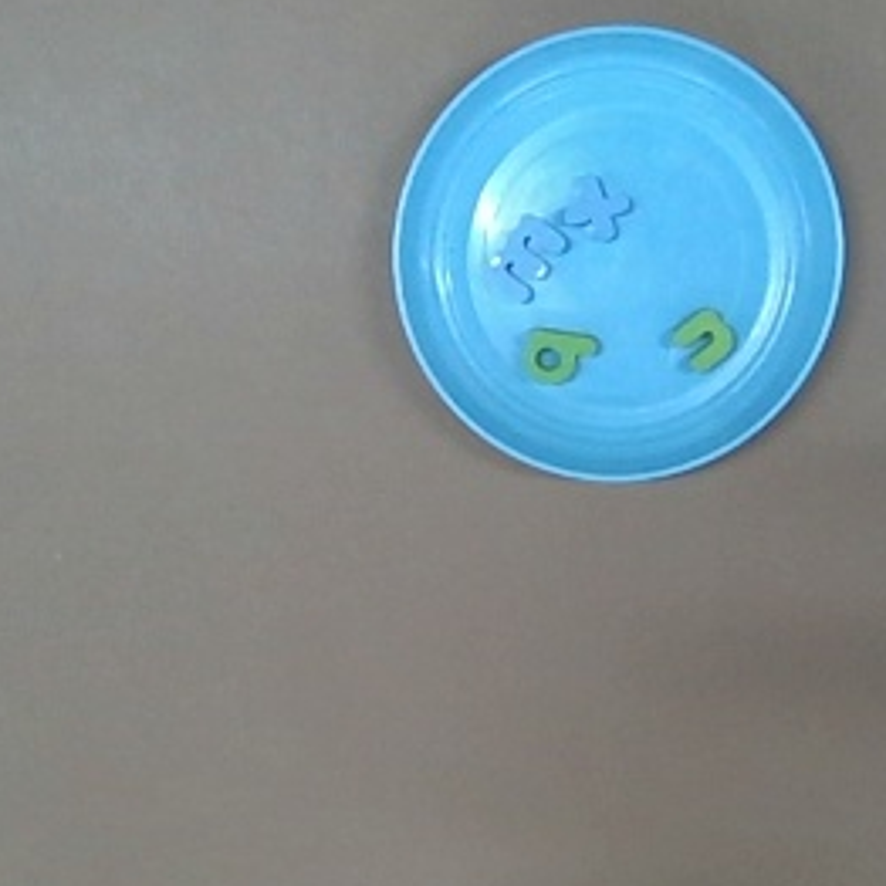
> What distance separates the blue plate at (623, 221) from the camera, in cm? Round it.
60 cm
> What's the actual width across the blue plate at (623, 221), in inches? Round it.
8 in
